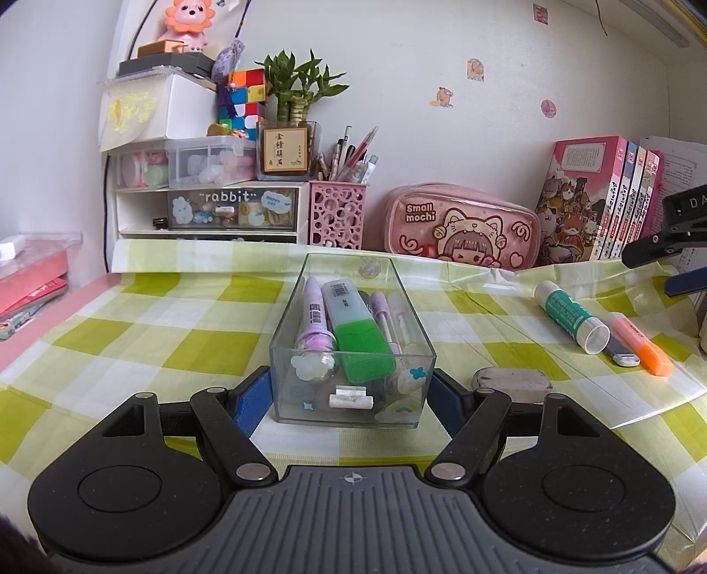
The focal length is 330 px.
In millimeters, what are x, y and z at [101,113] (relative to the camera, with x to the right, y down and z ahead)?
(-269, -198, 234)

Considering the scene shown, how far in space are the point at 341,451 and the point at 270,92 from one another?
1.420 ft

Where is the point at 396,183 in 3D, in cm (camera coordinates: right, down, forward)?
(6.5, -17.0, 46.7)

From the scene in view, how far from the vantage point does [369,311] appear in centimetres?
19.0

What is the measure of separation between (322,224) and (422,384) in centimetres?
32.2

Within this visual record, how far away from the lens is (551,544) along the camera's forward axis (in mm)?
35

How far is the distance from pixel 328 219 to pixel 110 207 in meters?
0.28

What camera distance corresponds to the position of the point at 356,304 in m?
0.20

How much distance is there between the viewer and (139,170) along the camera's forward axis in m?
0.29

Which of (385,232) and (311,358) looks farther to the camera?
(385,232)

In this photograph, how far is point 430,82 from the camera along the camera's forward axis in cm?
40.8

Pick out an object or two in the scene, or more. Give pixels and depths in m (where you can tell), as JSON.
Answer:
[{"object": "clear plastic box", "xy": [283, 388]}, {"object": "green highlighter", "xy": [360, 349]}, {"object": "dark flat case", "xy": [621, 355], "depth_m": 0.218}, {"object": "orange highlighter", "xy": [640, 342]}, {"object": "glue stick", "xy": [570, 315], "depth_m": 0.257}, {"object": "purple marker", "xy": [313, 322], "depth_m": 0.178}]

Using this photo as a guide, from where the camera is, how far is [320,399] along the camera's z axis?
0.478ft

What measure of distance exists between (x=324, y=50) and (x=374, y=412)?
0.48 m

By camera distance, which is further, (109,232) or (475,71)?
(475,71)

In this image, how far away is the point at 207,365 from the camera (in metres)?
0.19

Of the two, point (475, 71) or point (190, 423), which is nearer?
point (190, 423)

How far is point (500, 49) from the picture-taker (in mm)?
378
